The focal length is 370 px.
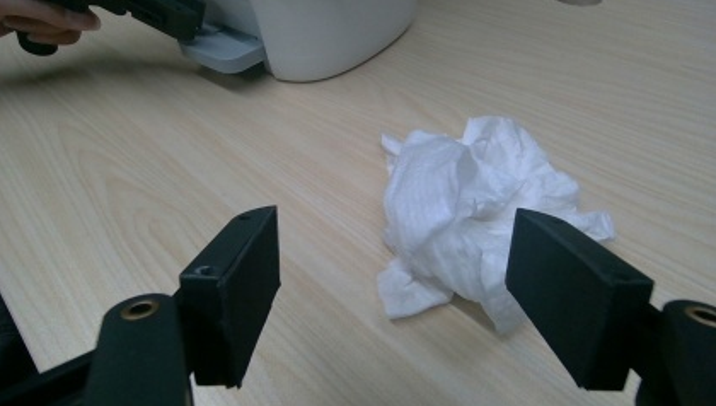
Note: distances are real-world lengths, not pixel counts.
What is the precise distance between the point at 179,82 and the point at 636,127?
33.6cm

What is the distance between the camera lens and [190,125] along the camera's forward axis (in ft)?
0.853

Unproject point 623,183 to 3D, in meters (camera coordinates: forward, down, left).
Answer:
(0.211, -0.011, -0.152)

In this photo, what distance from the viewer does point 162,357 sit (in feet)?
0.175

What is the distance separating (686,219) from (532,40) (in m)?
0.202

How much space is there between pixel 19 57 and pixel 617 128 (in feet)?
1.623

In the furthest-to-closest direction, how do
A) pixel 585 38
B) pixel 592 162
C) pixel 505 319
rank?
pixel 585 38 → pixel 592 162 → pixel 505 319

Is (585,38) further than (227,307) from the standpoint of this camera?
Yes

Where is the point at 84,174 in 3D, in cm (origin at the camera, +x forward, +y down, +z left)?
(23.1, -1.8, 17.2)

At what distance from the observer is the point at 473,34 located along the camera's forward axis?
33.3 centimetres

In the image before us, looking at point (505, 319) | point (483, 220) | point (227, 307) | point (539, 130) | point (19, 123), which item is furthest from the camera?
point (19, 123)

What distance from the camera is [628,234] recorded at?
0.188 metres

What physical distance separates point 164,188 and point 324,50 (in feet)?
0.481

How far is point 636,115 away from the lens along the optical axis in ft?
0.825

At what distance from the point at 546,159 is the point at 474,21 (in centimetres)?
19.6

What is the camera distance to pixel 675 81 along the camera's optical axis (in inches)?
10.88

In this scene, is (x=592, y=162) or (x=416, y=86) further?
(x=416, y=86)

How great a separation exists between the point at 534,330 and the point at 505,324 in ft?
0.073

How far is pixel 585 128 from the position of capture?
0.800ft

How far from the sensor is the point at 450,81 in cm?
28.6

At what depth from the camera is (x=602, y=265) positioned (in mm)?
69

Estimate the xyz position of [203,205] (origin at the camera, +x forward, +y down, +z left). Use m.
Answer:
(0.211, 0.001, 0.088)

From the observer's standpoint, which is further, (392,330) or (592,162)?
(592,162)
